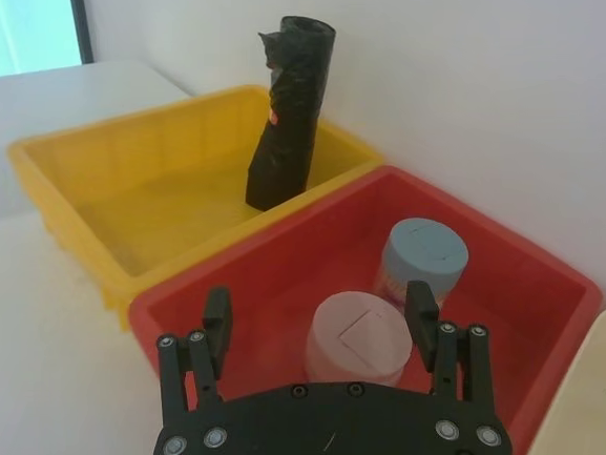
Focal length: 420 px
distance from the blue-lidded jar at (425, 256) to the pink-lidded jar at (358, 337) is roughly 73 mm
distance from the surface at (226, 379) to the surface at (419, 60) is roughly 258 mm
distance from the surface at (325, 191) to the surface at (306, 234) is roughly 37 mm
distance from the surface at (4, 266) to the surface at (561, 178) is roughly 394 mm
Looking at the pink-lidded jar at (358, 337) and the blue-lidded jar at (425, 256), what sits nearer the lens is the pink-lidded jar.
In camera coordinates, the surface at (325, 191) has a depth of 297 mm.
